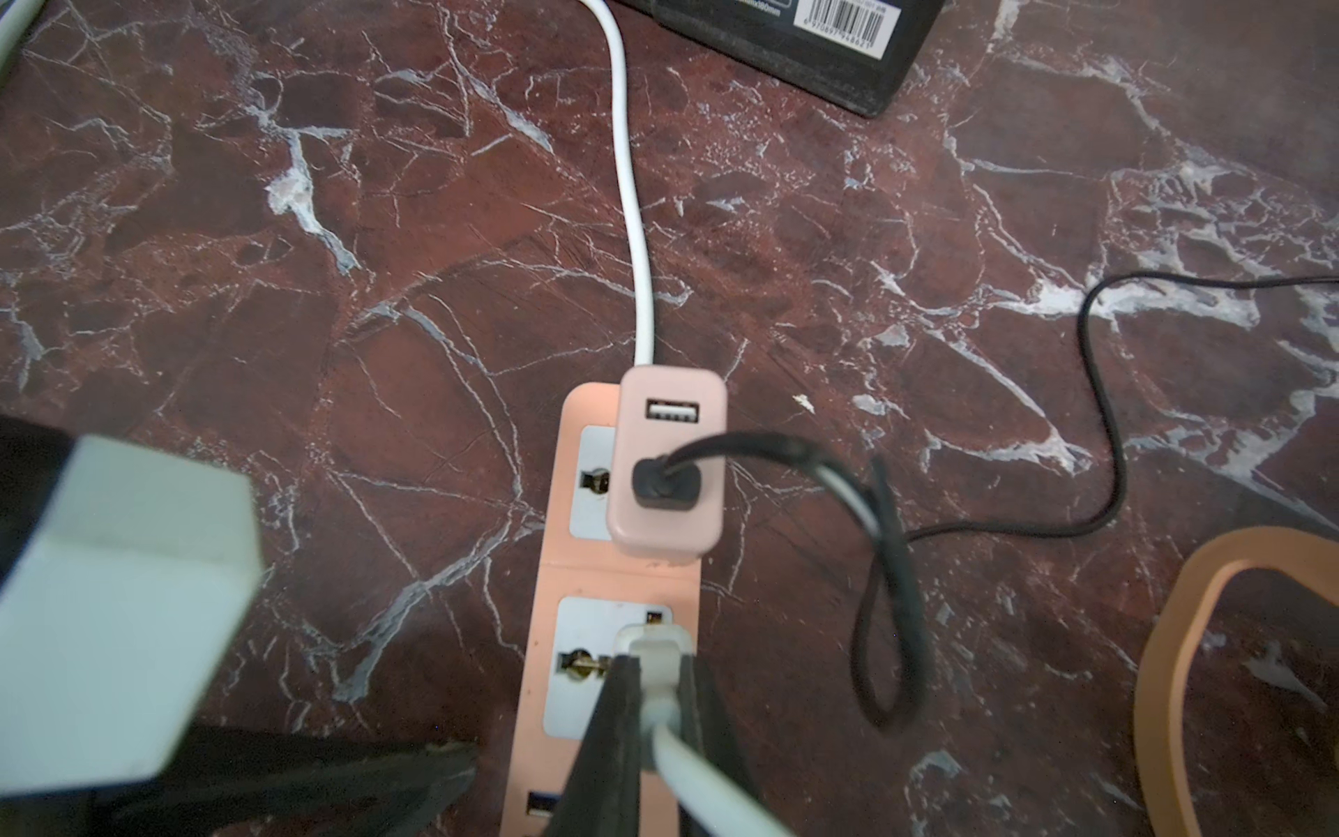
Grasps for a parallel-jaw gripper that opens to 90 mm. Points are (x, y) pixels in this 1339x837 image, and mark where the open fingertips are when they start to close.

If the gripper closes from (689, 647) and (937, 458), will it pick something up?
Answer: Yes

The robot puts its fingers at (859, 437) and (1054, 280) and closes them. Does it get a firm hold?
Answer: No

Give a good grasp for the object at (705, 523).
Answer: [[729, 609], [773, 409]]

